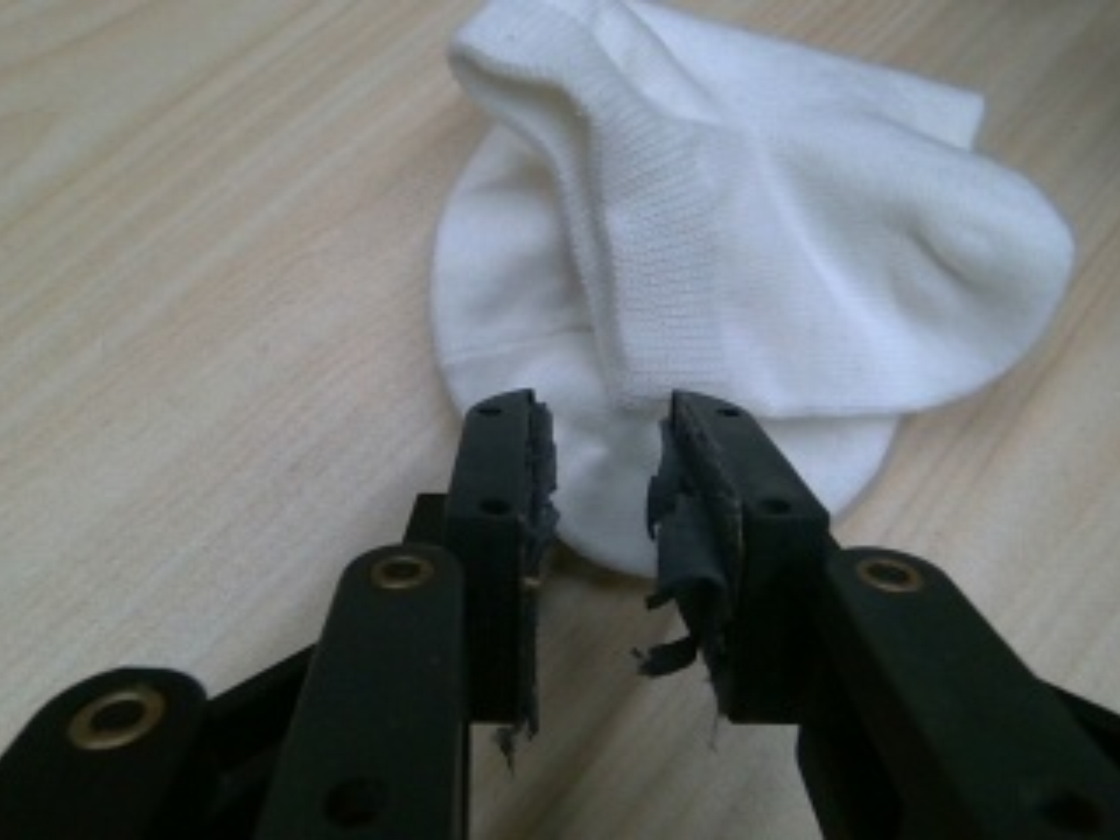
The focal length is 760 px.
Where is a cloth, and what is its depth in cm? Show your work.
Pixel: (736, 232)
Endpoints: (437, 270), (1044, 322)
Size in the image = √((1044 − 437)² + (322 − 270)²) = 609 px
True size ≈ 8.6 cm
Distance = focal length × true size / size in the image = 760 × 8.6 / 609 = 10.7 cm
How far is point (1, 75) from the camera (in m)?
0.145
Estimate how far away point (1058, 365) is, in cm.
12.8
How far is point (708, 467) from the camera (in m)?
0.081
